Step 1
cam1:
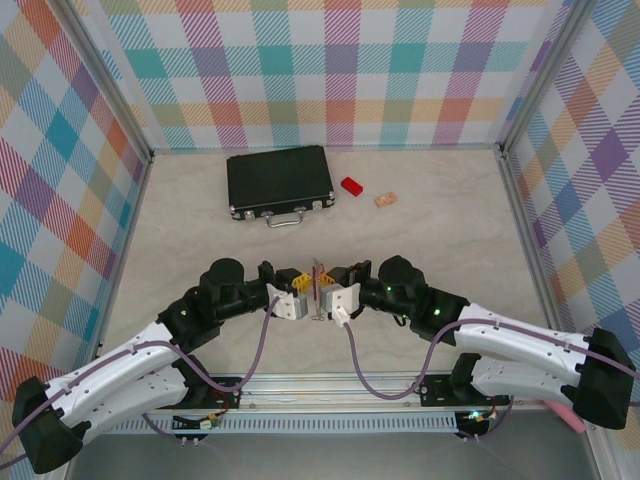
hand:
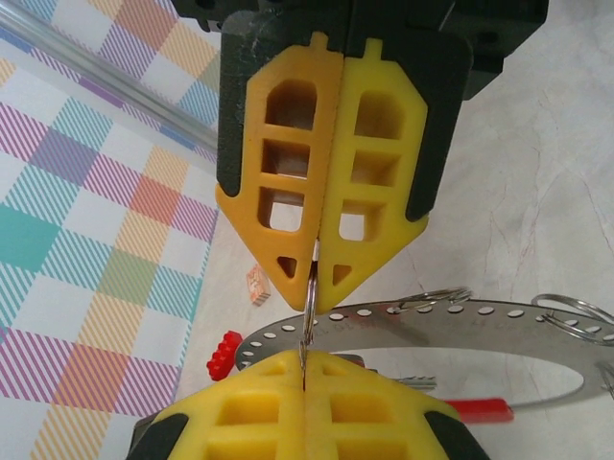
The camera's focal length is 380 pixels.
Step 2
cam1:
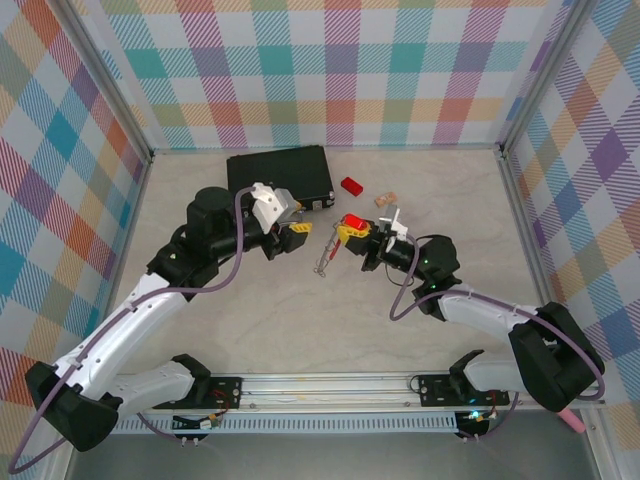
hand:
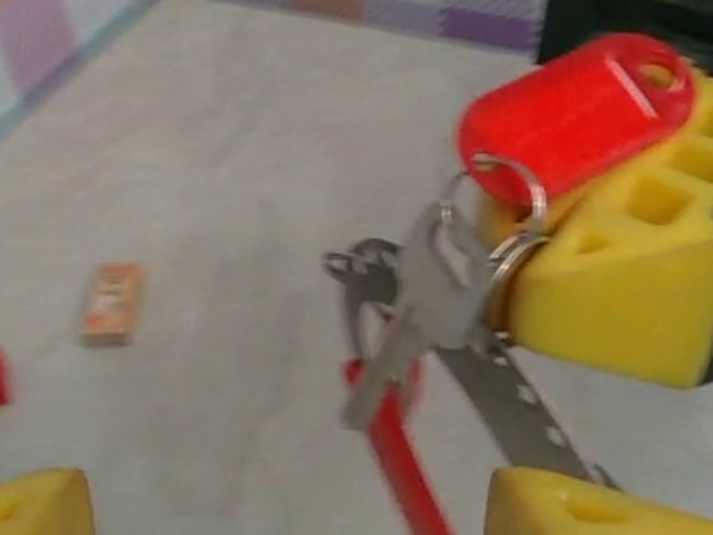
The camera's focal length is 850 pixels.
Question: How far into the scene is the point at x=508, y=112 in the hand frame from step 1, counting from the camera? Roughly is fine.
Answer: The point at x=508, y=112 in the hand frame from step 1 sits about 14 inches away.

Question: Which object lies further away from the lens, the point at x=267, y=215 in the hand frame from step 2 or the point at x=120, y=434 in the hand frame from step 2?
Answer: I think the point at x=267, y=215 in the hand frame from step 2.

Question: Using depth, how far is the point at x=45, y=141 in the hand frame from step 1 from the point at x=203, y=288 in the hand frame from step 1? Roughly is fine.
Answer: That's roughly 15 inches.

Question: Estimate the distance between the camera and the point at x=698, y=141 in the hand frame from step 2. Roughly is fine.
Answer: I'd estimate 6 inches.

